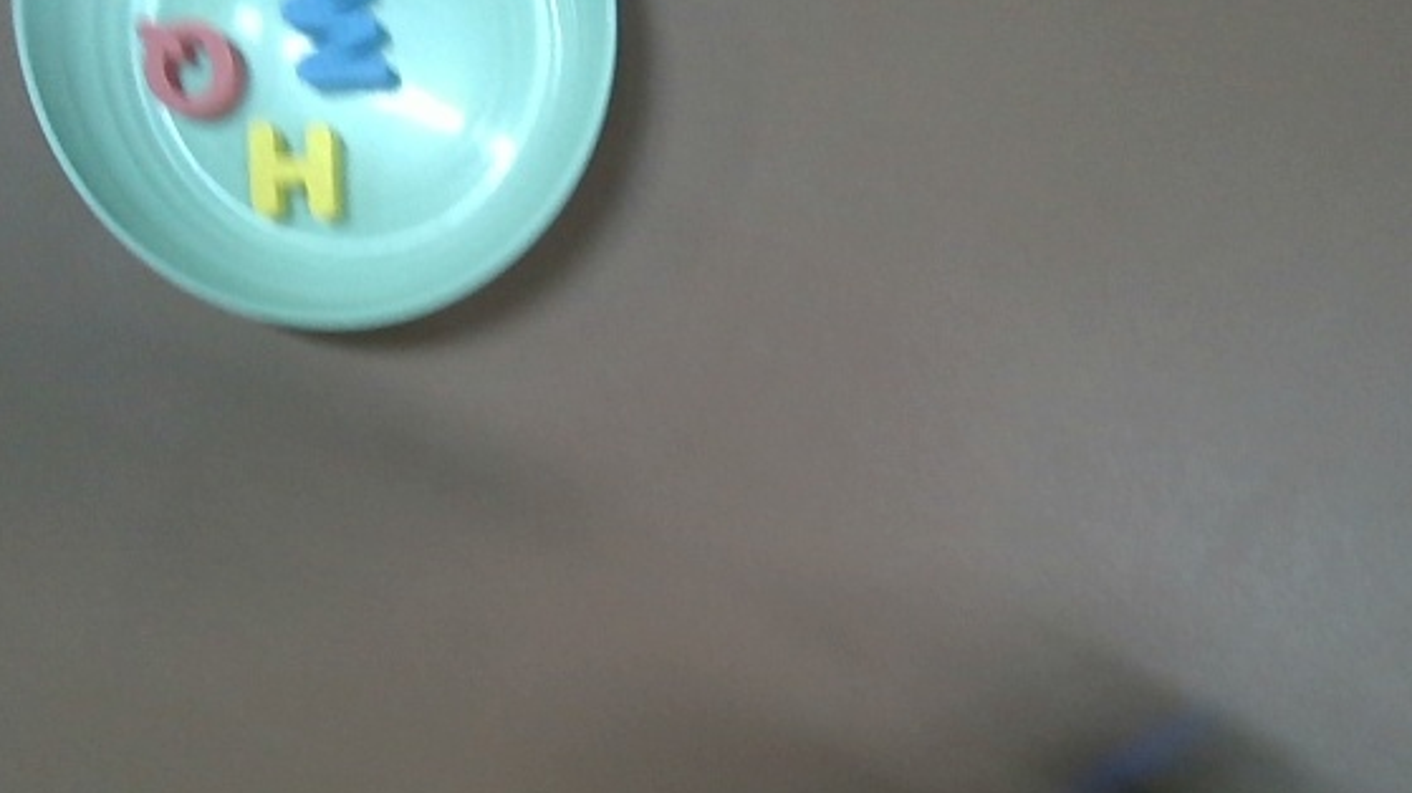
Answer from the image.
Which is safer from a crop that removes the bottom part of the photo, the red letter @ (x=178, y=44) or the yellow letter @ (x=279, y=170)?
the red letter

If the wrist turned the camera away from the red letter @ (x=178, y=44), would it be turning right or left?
right

